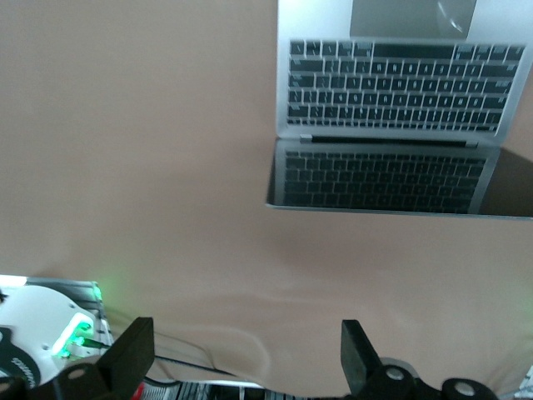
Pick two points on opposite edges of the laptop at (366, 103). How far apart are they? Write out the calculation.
Actual size ≈ 30.2 cm
Opposite edges: (277, 102), (517, 107)
Size in the image = √((517 - 277)² + (107 - 102)²) = 240 px
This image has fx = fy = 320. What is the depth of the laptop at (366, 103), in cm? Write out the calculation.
Distance from the camera = focal length · actual size / size in the image = 320 · 30.2 / 240 = 40.3 cm
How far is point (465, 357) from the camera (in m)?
0.603
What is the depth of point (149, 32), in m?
0.389
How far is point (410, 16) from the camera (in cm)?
36.5
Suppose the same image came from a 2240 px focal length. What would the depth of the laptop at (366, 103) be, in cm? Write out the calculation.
Distance from the camera = focal length · actual size / size in the image = 2240 · 30.2 / 240 = 281.9 cm
